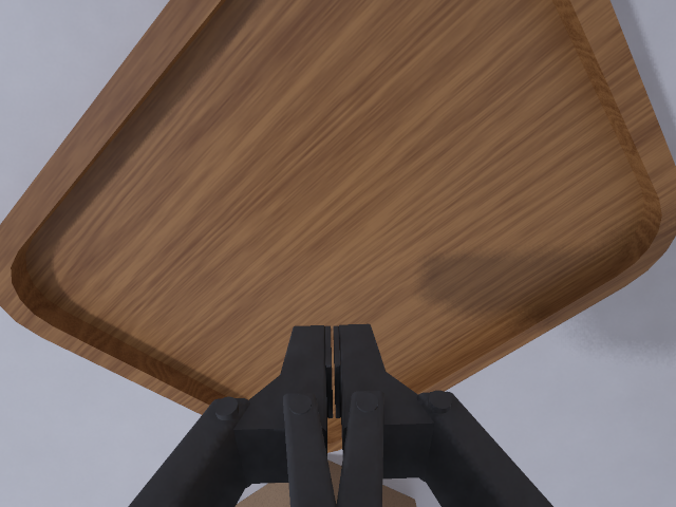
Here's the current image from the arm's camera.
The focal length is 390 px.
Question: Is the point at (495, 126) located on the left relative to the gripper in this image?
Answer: No

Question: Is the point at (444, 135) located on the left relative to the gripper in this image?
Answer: No

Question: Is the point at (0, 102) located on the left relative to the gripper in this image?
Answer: Yes

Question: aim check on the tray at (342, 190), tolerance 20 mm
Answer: No

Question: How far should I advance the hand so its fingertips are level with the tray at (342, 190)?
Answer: I'd say 1.5 in.

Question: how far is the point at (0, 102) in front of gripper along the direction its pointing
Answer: 1.4 in from the fingertips.

